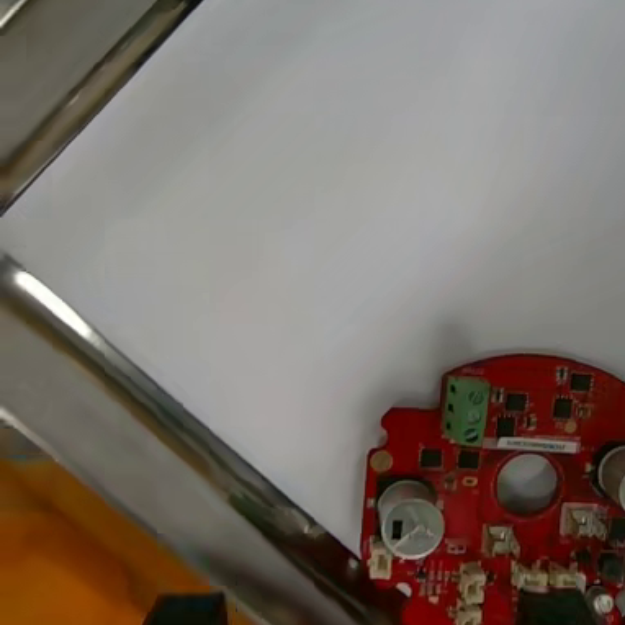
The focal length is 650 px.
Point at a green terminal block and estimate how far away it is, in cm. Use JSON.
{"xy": [465, 413], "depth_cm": 17.5}
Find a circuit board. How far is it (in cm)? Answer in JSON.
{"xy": [437, 511], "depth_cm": 16.2}
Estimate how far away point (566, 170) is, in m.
0.169
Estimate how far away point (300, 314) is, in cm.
17.2
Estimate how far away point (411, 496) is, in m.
0.166
